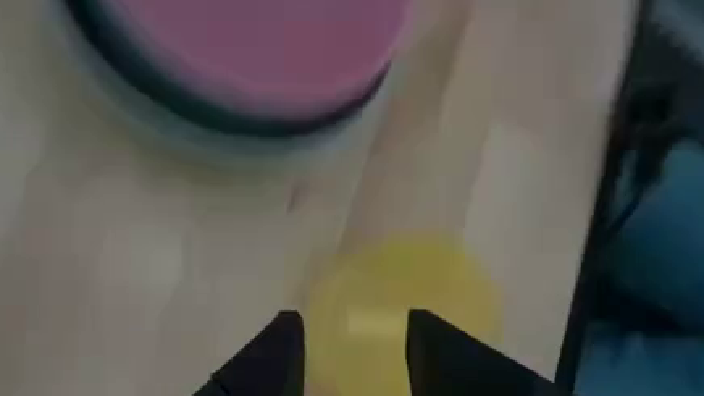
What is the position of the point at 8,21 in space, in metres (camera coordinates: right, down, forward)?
(-0.175, -0.090, 0.259)

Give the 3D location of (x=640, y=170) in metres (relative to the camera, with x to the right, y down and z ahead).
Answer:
(0.257, -0.024, 0.489)

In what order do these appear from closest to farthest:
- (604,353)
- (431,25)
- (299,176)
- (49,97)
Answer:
1. (49,97)
2. (299,176)
3. (431,25)
4. (604,353)

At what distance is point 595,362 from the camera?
0.449m

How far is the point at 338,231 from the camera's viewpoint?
0.332 m

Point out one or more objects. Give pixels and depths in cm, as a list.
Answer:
- yellow bowl (365, 303): 33.4 cm

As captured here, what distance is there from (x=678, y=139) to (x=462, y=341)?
52.3cm

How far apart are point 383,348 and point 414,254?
0.067m

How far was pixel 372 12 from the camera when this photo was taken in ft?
0.836

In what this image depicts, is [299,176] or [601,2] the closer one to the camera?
[299,176]

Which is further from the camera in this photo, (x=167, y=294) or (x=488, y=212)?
(x=488, y=212)

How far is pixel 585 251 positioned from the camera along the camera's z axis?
0.441 meters

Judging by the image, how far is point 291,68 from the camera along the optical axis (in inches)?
8.96

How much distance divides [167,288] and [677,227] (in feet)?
1.548

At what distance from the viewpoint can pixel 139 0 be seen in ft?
0.656

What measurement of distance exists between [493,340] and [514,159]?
0.139m

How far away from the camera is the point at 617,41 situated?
1.621ft

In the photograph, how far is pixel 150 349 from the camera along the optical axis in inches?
10.50
